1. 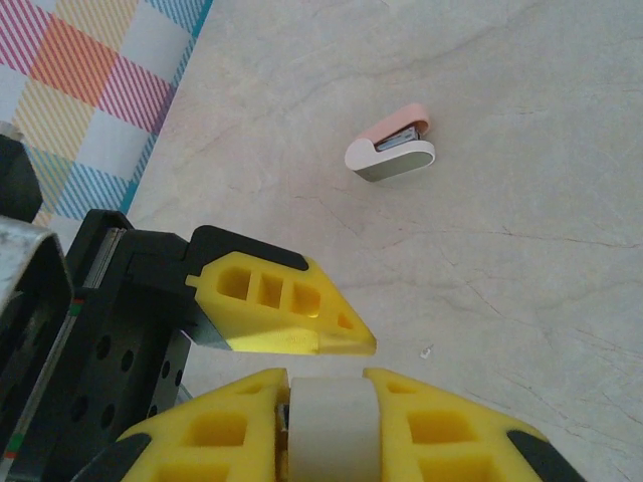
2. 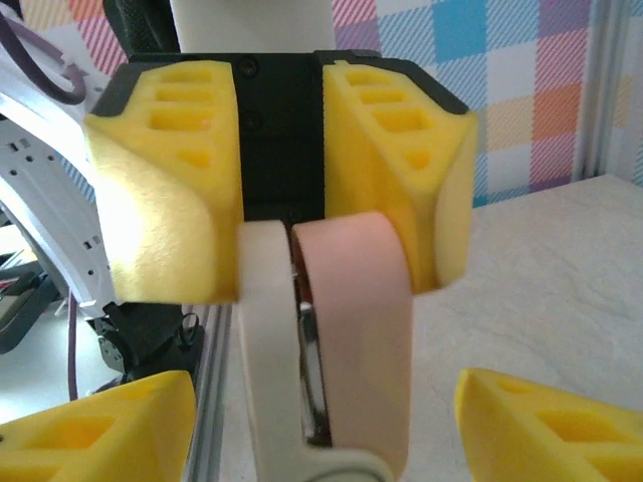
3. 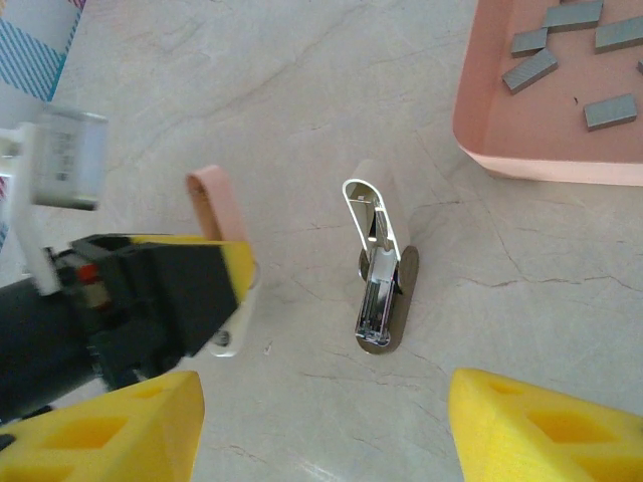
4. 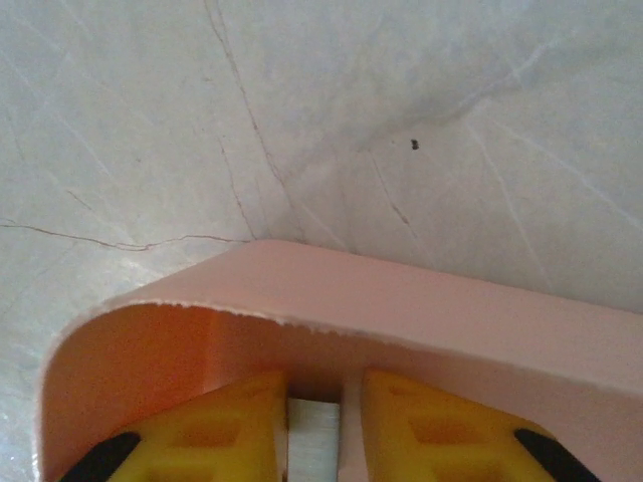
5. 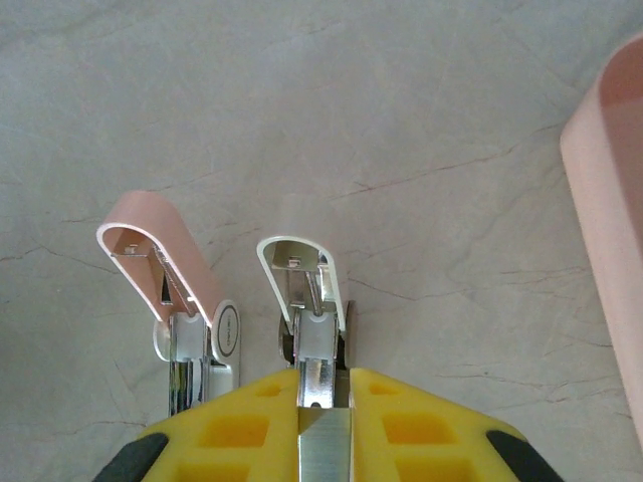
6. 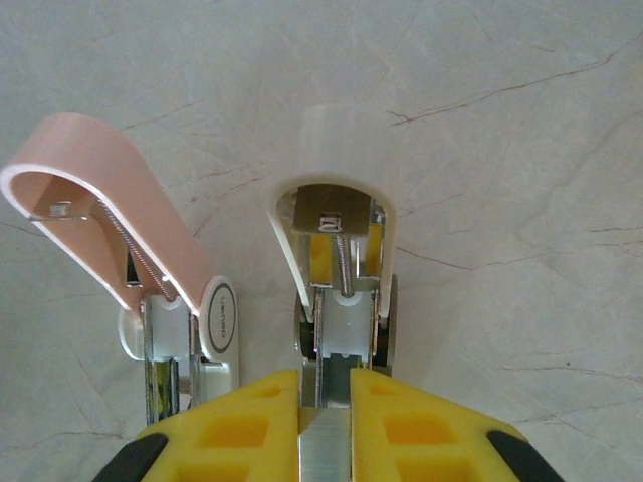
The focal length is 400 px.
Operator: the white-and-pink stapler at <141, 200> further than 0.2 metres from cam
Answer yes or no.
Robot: no
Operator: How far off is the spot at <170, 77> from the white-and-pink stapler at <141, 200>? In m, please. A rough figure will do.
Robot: They're about 0.07 metres apart.
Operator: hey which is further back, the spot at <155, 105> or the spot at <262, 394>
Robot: The spot at <155, 105> is farther.
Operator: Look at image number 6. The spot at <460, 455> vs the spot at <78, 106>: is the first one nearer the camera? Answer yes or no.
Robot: yes
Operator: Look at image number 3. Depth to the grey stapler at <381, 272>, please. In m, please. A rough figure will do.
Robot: Depth: 0.22 metres.
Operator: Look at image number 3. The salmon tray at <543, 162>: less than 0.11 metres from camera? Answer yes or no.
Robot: no
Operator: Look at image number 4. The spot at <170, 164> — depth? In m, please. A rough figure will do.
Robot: Somewhere near 0.08 metres.
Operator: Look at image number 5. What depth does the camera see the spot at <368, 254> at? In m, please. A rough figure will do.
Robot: Estimated at 0.17 metres.
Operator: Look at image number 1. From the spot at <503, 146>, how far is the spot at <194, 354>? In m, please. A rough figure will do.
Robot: Somewhere around 0.35 metres.
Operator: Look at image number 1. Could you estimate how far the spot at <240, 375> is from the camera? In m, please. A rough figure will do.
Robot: I'd say 0.36 metres.
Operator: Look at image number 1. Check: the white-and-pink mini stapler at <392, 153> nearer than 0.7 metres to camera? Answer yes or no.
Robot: yes
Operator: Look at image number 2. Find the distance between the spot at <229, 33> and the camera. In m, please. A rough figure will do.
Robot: It's roughly 0.12 metres from the lens.
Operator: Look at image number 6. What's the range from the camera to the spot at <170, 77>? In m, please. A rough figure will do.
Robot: Depth: 0.14 metres.
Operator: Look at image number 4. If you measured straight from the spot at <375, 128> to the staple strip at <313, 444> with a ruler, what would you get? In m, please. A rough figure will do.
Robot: approx 0.08 metres
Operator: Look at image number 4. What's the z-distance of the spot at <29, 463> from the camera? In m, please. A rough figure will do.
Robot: Maybe 0.12 metres.
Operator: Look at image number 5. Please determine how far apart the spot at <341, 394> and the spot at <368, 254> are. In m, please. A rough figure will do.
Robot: Looks like 0.06 metres.
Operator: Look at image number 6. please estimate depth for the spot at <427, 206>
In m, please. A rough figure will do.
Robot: Estimated at 0.12 metres.
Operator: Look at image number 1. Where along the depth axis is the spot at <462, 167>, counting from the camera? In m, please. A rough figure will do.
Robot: The depth is 0.27 metres.
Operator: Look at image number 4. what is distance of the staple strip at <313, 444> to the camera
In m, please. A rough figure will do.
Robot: It's roughly 0.10 metres from the lens.
